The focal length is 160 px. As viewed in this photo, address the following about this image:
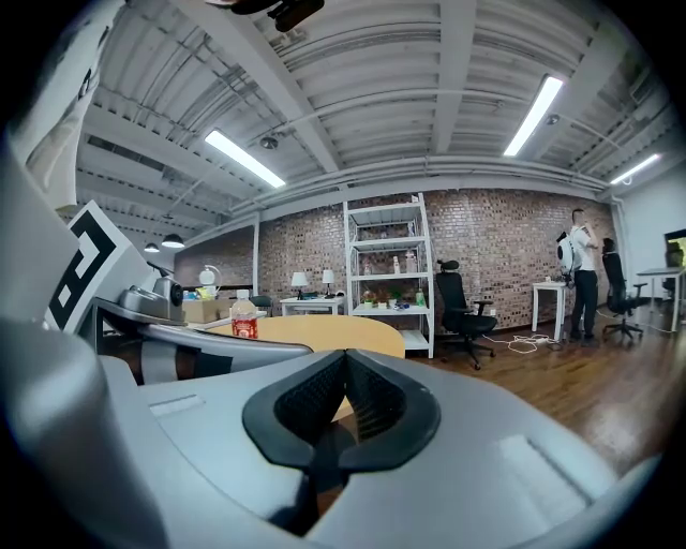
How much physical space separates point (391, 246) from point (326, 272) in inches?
38.29

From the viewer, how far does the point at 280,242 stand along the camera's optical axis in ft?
10.537

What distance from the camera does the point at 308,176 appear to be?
2.903 meters

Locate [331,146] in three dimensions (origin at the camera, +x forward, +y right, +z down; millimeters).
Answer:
(2014, -176, -1799)

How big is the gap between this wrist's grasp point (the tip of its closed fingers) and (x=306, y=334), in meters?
0.692

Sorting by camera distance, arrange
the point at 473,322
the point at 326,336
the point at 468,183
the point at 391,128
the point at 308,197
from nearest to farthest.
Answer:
the point at 326,336 → the point at 473,322 → the point at 391,128 → the point at 468,183 → the point at 308,197

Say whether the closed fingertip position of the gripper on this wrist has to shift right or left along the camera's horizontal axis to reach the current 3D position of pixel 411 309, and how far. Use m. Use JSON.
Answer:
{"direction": "right", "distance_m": 0.816}

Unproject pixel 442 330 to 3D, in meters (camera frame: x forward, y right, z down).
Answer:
(2.183, 1.525, 0.952)

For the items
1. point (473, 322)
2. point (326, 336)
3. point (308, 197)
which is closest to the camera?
point (326, 336)

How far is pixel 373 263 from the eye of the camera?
8.431ft

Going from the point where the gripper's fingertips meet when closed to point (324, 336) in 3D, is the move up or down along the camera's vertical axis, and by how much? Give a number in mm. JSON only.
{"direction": "down", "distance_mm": 248}

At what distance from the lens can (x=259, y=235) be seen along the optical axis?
11.159 feet

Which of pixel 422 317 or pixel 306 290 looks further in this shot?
pixel 306 290

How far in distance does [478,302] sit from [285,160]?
3.597m

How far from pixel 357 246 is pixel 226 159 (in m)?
2.160

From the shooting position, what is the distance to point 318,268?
2.894m

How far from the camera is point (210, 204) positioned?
326.3 cm

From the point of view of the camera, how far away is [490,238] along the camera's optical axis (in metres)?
2.020

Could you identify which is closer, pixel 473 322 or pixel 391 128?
pixel 473 322

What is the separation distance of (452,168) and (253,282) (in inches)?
168.81

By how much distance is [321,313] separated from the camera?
2.760 meters

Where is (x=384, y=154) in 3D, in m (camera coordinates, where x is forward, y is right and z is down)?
(2.359, 0.688, -1.949)

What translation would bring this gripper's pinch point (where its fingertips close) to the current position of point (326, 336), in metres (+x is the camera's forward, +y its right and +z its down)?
(0.586, -0.072, 0.248)

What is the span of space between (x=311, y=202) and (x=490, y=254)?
330.8 cm

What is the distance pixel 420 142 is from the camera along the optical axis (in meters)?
1.988

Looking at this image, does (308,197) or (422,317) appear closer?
(422,317)

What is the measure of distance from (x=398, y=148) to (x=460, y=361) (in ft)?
10.315
